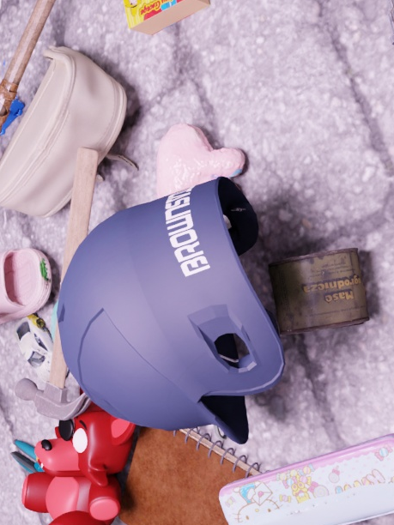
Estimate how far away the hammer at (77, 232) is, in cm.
92.8
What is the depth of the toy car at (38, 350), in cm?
107.4
